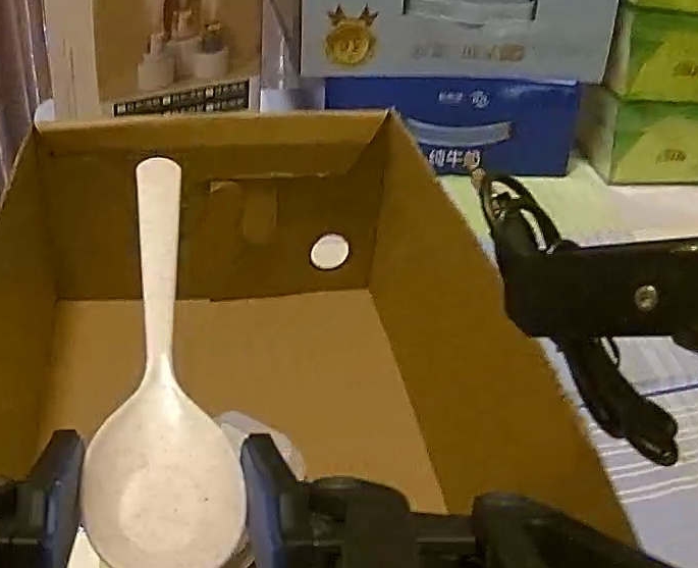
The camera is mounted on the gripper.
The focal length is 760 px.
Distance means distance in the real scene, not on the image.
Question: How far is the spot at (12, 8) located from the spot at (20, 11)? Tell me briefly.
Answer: About 19 mm.

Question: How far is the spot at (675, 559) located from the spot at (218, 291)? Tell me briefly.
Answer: About 320 mm.

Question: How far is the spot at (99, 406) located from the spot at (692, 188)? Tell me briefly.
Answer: About 576 mm.

